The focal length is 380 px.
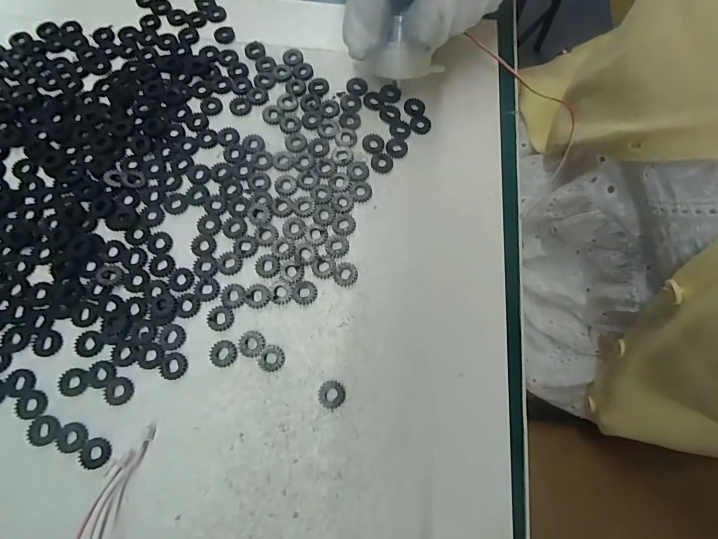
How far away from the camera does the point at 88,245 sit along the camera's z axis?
0.16 meters

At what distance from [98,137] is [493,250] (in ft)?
0.63

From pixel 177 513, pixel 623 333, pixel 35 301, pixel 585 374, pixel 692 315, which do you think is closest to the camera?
pixel 177 513

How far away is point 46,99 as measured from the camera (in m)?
0.19

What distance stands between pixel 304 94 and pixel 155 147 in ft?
0.25

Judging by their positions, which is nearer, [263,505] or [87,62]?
[263,505]

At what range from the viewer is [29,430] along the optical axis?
0.14 metres

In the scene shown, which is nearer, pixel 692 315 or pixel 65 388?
pixel 65 388

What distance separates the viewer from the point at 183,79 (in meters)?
0.19

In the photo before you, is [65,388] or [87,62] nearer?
[65,388]

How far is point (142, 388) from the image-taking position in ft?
0.49

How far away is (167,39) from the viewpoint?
0.665 feet

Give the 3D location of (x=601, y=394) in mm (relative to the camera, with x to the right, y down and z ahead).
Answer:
(177, 91, 275)

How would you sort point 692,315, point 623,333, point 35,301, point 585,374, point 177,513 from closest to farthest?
point 177,513
point 35,301
point 692,315
point 623,333
point 585,374

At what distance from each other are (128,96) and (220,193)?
73 mm

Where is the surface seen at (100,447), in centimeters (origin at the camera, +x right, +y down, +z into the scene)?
(-9.7, 6.7, 14.2)

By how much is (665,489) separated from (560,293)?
15.4cm

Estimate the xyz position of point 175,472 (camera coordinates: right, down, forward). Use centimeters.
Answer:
(-6.9, 7.6, 14.2)

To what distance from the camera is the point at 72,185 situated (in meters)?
0.17

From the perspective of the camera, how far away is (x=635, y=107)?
0.19m

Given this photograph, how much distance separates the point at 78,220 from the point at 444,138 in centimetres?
17.6

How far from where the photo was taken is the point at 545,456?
1.030 ft

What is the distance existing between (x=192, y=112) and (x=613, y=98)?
0.22m
